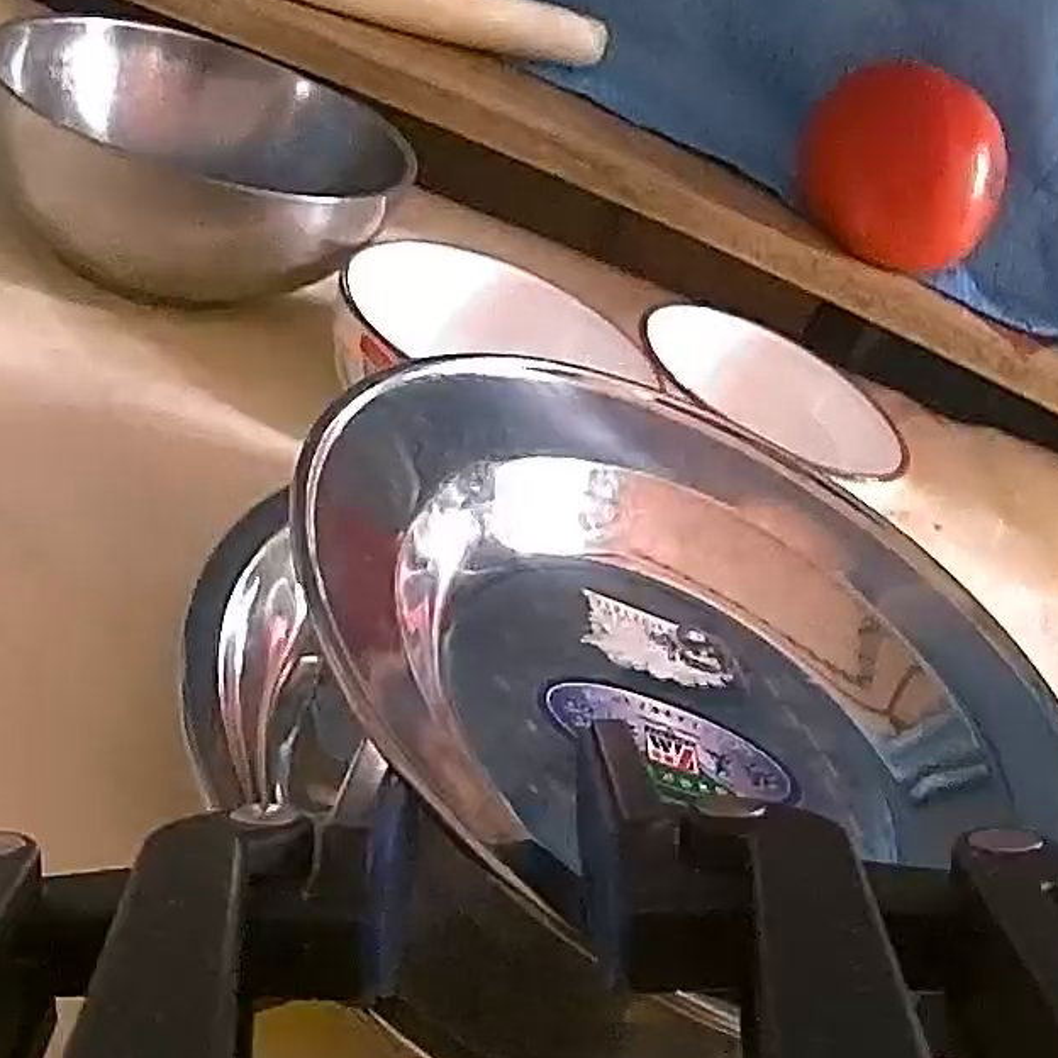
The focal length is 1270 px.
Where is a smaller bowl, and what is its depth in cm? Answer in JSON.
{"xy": [799, 399], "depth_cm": 38.3}
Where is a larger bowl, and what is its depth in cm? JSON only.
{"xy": [167, 222], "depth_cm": 29.6}
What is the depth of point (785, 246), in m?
0.389
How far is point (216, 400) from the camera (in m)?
0.296
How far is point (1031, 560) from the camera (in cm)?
41.6
